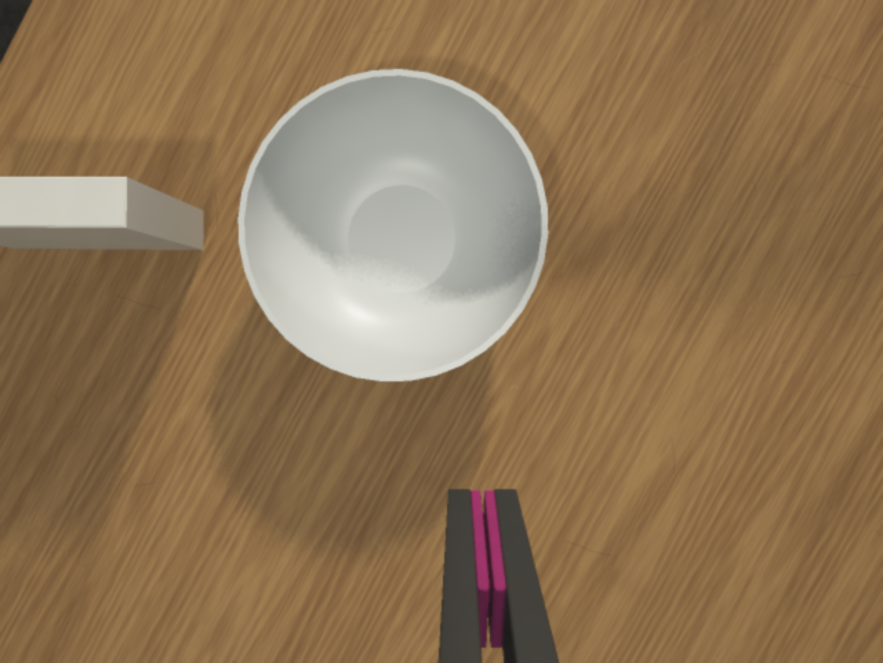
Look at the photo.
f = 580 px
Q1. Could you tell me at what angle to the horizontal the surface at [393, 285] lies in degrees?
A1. 0°.

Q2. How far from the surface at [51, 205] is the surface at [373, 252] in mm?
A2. 149 mm.

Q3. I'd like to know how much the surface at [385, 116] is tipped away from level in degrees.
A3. 54°.

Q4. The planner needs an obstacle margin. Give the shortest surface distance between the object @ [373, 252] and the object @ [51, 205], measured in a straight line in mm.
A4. 38 mm.

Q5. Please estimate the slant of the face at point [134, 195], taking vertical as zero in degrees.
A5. 0°.

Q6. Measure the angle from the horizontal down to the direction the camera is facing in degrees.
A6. 88°.

